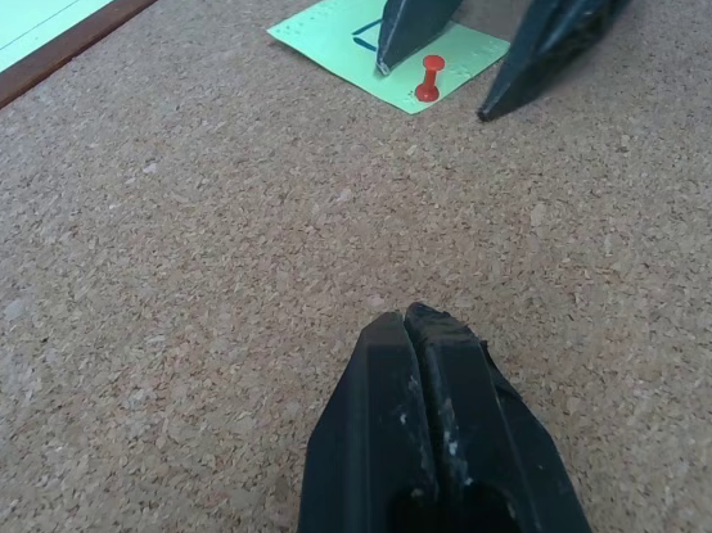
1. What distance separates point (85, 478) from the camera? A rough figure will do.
0.09m.
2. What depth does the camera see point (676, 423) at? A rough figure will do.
0.09m.
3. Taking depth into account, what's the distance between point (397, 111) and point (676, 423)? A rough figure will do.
0.11m.
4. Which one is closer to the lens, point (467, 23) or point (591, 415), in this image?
Point (591, 415).
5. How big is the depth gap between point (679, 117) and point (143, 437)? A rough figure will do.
0.04m.
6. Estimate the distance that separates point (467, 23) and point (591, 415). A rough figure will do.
0.15m.
